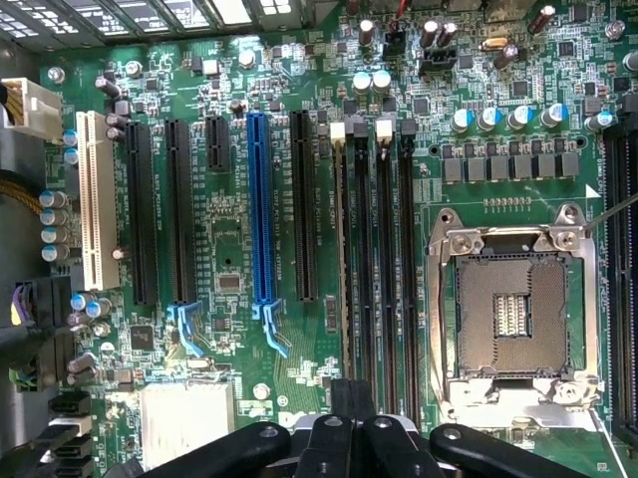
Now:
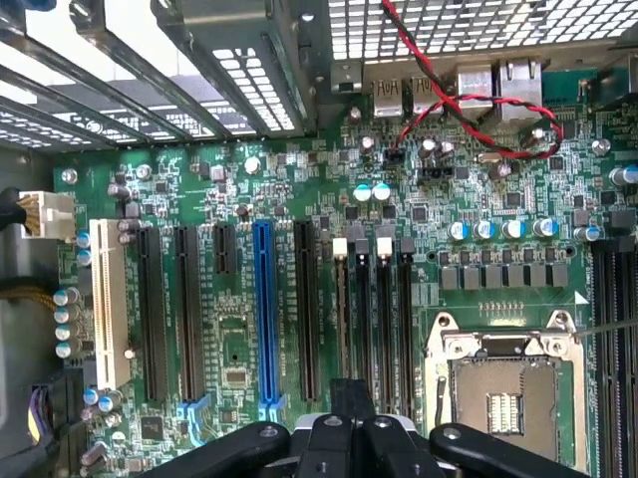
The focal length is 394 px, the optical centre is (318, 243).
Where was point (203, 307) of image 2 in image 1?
[195, 209]
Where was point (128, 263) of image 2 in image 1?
[117, 165]
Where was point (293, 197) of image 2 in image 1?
[289, 92]
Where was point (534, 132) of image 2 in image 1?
[543, 11]
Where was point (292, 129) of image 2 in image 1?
[289, 13]
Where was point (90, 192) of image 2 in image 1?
[77, 91]
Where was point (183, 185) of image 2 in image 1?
[175, 82]
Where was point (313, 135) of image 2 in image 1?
[310, 26]
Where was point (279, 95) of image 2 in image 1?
out of view
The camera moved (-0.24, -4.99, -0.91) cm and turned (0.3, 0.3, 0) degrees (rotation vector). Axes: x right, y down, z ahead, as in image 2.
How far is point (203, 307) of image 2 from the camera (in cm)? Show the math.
In image 1: (195, 209)
Lens distortion: small
With the camera's turn undone = (195, 209) rotated by (-0.3, -0.3, 0) degrees = (193, 211)
Shift in y = 211 - 307 = -96 px
Pixels from centre = 211 - 243 = -32 px
Depth = (focal length · move down - pixels from centre · move ahead) / shift = (394 · (-4.99) - (-32) · (-0.91)) / (-96) = (-1966.06 - 29.12) / (-96) = -1995.18 / (-96) = 20.8 cm
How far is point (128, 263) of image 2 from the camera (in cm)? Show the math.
In image 1: (117, 165)
Lens distortion: small
With the camera's turn undone = (117, 165) rotated by (-0.3, -0.3, 0) degrees = (115, 167)
Shift in y = 167 - 263 = -96 px
Pixels from centre = 167 - 243 = -76 px
Depth = (focal length · move down - pixels from centre · move ahead) / shift = (394 · (-4.99) - (-76) · (-0.91)) / (-96) = (-1966.06 - 69.16) / (-96) = -2035.22 / (-96) = 21.2 cm
